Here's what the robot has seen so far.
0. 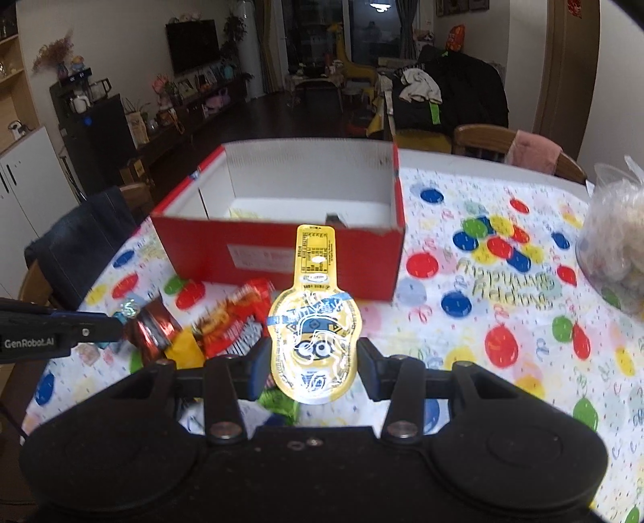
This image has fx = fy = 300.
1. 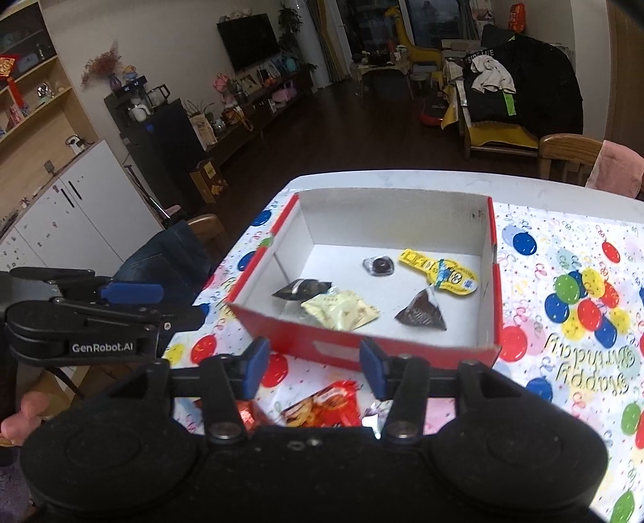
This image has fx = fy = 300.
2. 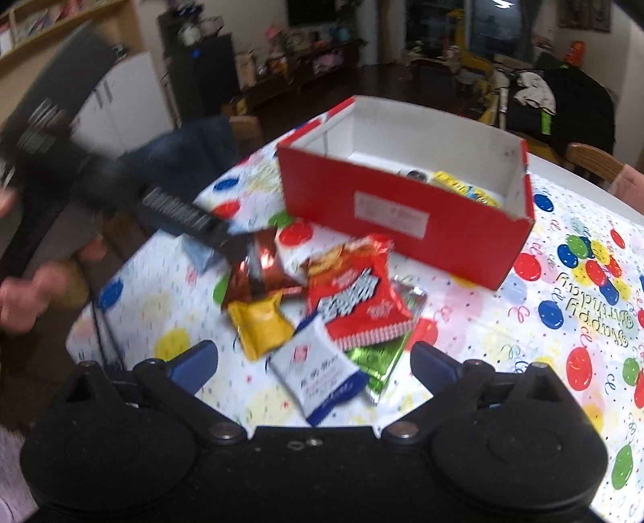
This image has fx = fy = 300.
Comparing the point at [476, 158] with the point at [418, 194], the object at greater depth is the point at [476, 158].
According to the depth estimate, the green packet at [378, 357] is 9.6 in from the camera.
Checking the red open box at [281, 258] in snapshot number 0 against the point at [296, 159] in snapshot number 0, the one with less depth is the red open box at [281, 258] in snapshot number 0.
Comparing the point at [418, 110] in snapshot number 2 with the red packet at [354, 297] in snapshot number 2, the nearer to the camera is the red packet at [354, 297] in snapshot number 2.
